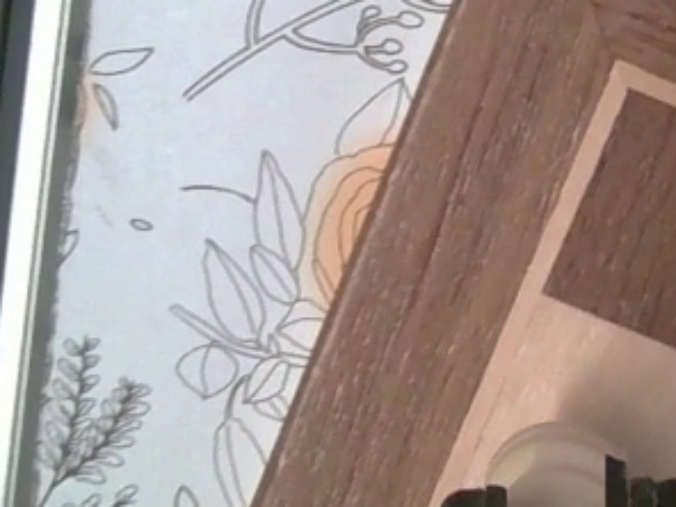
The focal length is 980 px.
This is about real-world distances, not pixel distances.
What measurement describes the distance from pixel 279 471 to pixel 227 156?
0.052 meters

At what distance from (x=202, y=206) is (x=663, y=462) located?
0.275 ft

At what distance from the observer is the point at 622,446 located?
134mm

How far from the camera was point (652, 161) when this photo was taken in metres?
0.129

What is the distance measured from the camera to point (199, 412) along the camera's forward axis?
0.173 m

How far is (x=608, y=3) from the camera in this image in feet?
0.417

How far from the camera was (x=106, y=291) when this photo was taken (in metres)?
0.173

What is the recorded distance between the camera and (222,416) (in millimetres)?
172

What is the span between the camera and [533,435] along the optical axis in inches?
4.88

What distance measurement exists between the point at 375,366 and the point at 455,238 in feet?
0.070

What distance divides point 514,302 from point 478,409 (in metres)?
0.016

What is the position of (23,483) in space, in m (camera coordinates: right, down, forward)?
(-0.050, 0.038, 0.181)

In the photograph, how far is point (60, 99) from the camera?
0.560 ft

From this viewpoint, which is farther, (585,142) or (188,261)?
(188,261)

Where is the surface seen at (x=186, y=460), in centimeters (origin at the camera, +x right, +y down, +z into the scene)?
(-2.4, 3.4, 17.4)

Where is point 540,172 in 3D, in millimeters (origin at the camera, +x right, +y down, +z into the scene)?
(28, -11, 132)

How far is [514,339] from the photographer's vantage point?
0.136 metres

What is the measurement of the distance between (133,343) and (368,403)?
49mm

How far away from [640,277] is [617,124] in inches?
0.84

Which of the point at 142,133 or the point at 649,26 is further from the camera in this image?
the point at 142,133
